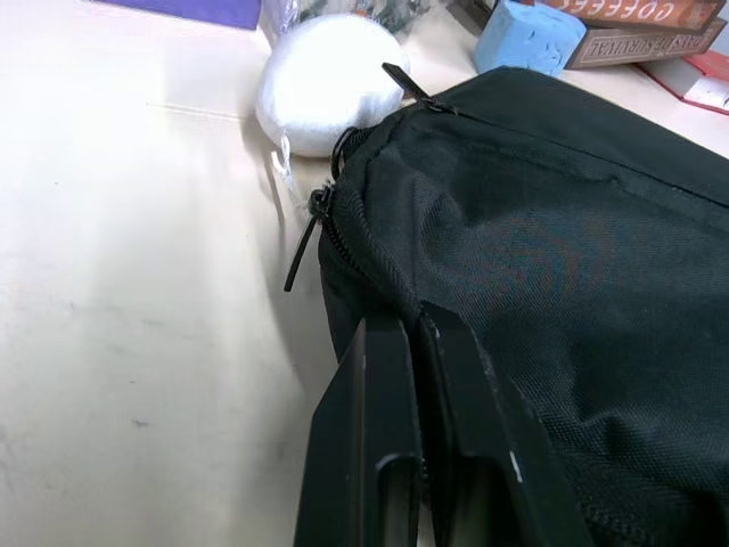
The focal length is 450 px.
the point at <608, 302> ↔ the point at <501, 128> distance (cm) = 8
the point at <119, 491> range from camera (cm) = 10
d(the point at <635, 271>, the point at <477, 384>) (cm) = 9
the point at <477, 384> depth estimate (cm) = 7
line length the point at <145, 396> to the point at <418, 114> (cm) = 13
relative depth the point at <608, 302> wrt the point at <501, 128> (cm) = -4
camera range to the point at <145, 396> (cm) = 11
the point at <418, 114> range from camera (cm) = 16
